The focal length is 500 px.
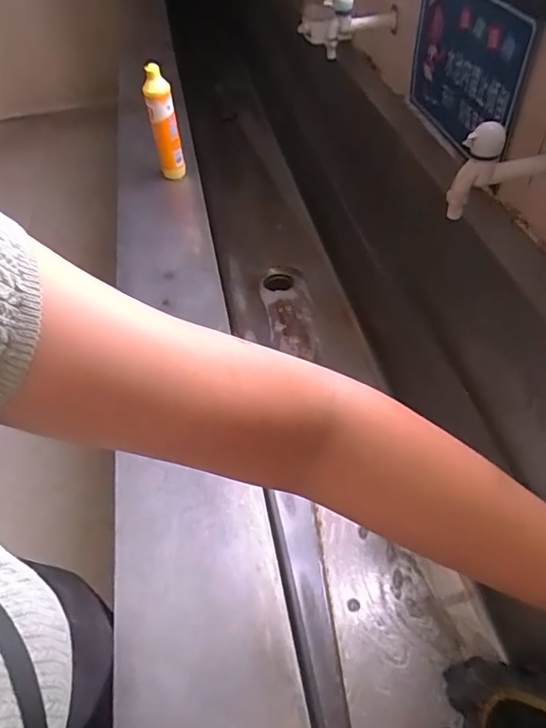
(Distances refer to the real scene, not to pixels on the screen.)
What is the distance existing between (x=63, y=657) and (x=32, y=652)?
36 mm

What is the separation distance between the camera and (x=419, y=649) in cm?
73.3

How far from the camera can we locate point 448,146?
759 mm

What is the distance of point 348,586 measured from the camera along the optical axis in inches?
31.34

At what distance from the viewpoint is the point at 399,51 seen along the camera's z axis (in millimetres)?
819

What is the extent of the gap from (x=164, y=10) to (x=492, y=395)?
2.056 m

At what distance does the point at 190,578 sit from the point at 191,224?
35.71 inches

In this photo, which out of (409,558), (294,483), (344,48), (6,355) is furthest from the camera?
(344,48)

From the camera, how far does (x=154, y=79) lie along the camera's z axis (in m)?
1.040

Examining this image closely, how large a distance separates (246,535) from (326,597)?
0.783ft

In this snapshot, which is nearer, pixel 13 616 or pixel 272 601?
pixel 13 616

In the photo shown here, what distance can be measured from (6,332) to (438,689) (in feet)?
2.494

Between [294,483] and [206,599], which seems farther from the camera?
[206,599]

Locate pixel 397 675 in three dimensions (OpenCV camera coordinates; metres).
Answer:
(0.177, 0.440, 0.712)

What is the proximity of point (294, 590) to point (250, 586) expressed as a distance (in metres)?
0.189

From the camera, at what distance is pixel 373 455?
0.945ft

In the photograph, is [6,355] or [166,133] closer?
[6,355]

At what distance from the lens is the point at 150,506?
67.0cm

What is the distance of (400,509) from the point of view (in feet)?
0.984

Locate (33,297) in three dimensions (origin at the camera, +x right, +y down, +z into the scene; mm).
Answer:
(-99, -27, 208)

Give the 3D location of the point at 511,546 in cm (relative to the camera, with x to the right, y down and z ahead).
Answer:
(14.0, 10.7, 29.6)

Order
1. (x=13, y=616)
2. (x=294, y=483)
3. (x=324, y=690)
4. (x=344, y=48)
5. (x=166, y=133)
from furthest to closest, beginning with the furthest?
(x=166, y=133)
(x=344, y=48)
(x=324, y=690)
(x=13, y=616)
(x=294, y=483)

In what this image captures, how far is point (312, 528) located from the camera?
0.856 meters
